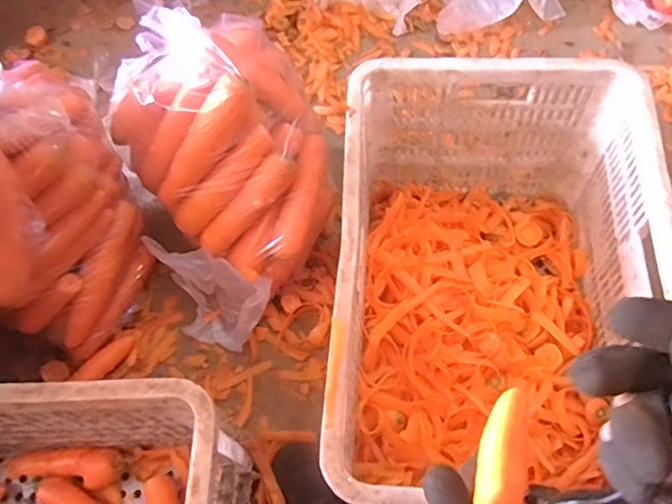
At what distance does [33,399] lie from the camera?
0.51 m

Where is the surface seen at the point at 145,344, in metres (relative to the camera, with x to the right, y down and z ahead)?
(-0.283, 0.139, 0.803)

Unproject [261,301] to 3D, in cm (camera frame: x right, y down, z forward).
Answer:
(-10.6, 7.2, 77.0)

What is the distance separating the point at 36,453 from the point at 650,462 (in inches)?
28.46

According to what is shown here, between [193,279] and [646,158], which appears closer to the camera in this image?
[646,158]

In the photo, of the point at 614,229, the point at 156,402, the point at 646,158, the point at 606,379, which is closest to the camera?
the point at 606,379

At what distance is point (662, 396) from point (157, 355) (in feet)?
2.33

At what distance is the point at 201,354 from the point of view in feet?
2.63

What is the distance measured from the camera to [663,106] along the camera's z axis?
3.191 feet

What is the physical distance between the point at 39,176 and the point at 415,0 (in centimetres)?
77.6

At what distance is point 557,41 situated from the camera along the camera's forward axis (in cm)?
106.3

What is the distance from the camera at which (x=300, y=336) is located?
31.19 inches

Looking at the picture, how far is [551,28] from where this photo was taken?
107.2cm

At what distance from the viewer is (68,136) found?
0.65m

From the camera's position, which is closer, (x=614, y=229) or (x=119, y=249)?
(x=614, y=229)

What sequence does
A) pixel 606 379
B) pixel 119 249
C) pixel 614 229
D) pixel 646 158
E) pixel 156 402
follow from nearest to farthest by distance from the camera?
pixel 606 379 < pixel 156 402 < pixel 646 158 < pixel 614 229 < pixel 119 249

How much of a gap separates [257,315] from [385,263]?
204 millimetres

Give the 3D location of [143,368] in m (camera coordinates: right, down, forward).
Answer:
(-0.281, 0.171, 0.789)

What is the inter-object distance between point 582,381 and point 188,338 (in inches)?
25.96

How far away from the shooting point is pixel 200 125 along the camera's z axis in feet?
2.30

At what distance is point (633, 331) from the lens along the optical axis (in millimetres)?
233

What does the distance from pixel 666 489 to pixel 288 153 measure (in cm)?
60.5
